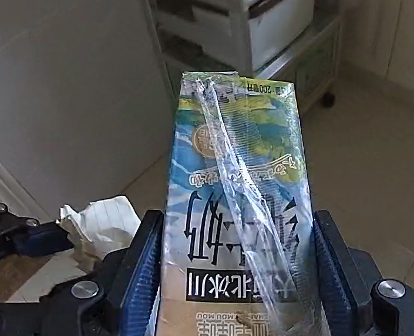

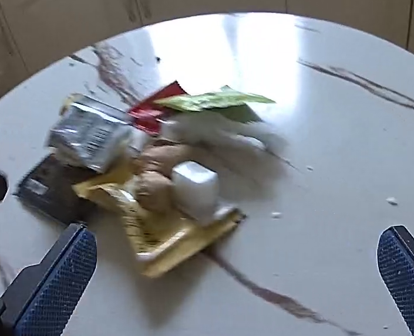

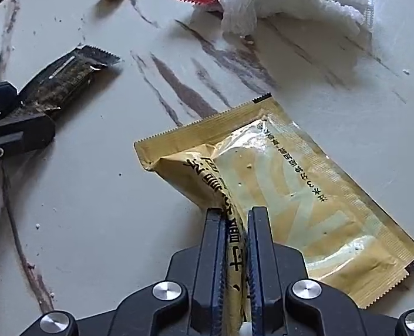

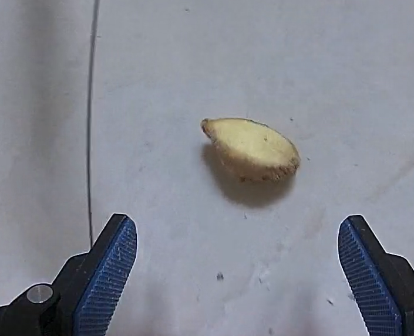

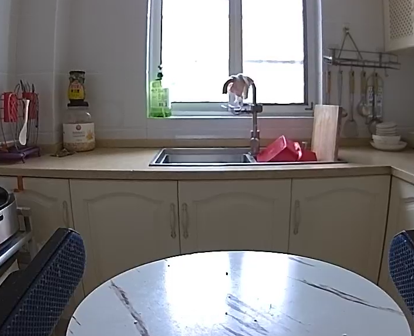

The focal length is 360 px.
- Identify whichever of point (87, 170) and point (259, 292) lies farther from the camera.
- Point (87, 170)
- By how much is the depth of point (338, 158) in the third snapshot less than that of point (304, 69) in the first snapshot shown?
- 0.750 metres
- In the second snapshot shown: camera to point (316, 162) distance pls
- 0.239 metres
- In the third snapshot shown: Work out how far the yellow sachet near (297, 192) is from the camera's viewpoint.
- 0.126 metres
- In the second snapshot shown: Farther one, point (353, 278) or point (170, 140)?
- Point (170, 140)
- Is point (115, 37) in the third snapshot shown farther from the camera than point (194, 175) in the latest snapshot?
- No
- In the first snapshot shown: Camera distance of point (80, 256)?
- 0.204 metres
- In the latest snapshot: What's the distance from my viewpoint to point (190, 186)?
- 1.249 metres
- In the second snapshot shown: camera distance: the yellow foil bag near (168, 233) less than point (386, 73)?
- Yes
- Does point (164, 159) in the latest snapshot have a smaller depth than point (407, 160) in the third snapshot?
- No
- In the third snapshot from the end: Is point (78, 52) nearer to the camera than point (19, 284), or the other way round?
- Point (19, 284)
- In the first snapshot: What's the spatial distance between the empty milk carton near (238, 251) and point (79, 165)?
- 0.854 metres
